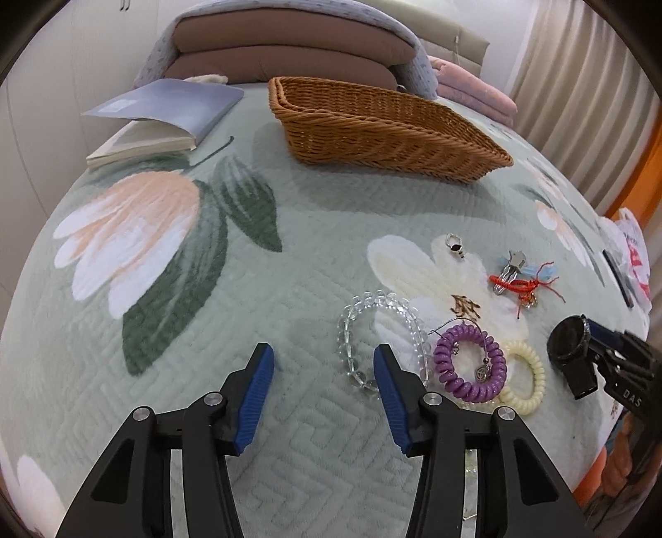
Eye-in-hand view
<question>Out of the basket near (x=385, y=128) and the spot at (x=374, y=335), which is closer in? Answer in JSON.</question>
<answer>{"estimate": "spot at (x=374, y=335)"}</answer>
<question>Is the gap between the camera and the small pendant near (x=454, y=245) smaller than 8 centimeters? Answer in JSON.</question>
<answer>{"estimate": false}</answer>
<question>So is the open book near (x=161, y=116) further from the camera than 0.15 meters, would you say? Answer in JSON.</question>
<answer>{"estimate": true}</answer>
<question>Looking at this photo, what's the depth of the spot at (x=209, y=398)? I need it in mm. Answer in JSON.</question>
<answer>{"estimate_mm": 73}</answer>
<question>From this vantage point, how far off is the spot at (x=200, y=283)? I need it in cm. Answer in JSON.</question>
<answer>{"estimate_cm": 13.9}</answer>
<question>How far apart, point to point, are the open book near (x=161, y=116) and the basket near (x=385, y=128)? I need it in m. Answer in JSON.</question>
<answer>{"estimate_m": 0.247}</answer>
